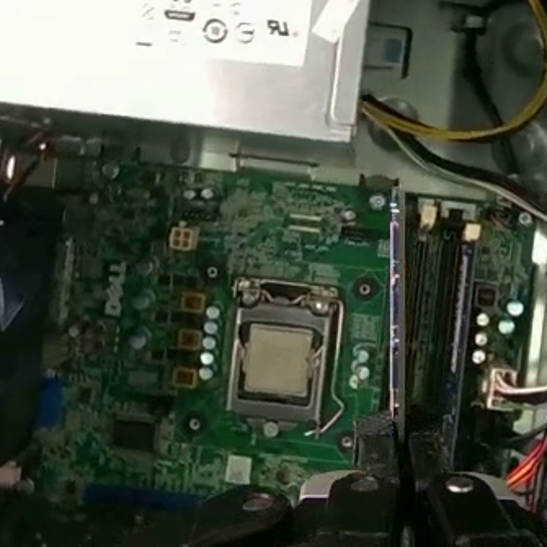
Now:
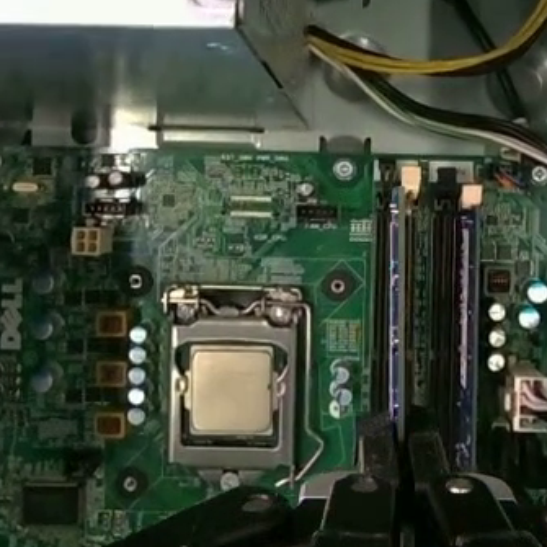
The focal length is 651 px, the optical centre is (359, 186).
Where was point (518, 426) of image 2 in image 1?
[490, 405]
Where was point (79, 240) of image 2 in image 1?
[175, 238]
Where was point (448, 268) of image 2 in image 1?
[449, 283]
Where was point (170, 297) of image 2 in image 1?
[238, 286]
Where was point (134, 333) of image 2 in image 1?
[210, 311]
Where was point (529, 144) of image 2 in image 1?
[519, 196]
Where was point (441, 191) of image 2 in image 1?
[450, 225]
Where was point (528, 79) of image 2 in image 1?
[523, 142]
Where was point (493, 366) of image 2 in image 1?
[476, 359]
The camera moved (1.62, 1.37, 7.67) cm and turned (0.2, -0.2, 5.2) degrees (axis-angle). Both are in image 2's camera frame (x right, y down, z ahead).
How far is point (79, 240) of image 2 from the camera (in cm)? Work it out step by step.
Same point in image 1: (175, 238)
Lens distortion: small
Corrected for the turn = (175, 238) rotated by (-0.2, 0.2, -5.2) degrees = (183, 257)
Disparity in x = 183 - 79 = 104 px
Pixels from centre = 183 - 359 = -176 px
Depth = (focal length * move right - pixels from centre * move ahead) / disparity = (651 * 1.62 - (-176) * 7.67) / 104 = (1054.62 - (-1349.92)) / 104 = 2404.54 / 104 = 23.1 cm
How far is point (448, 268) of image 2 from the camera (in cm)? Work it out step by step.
Same point in image 1: (449, 283)
Lens distortion: small
Corrected for the turn = (449, 283) rotated by (-0.2, 0.2, -5.2) degrees = (460, 277)
Disparity in x = 460 - 448 = 12 px
Pixels from centre = 460 - 359 = 101 px
Depth = (focal length * move right - pixels from centre * move ahead) / disparity = (651 * 1.62 - 101 * 7.67) / 12 = (1054.62 - 774.67) / 12 = 279.95 / 12 = 23.3 cm
